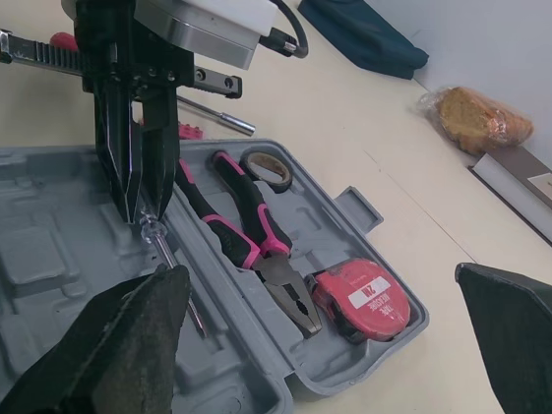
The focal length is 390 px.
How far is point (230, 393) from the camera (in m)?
0.177
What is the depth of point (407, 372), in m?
0.249
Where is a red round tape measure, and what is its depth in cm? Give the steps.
Pixel: (362, 299)
Edges: (334, 266), (393, 335)
Apparent size = √((393 − 334)² + (335 − 266)²) = 91 px
Actual size ≈ 5.7 cm
Depth = focal length × actual size ÷ apparent size = 390 × 5.7 ÷ 91 = 24.4 cm
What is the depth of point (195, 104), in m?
0.344
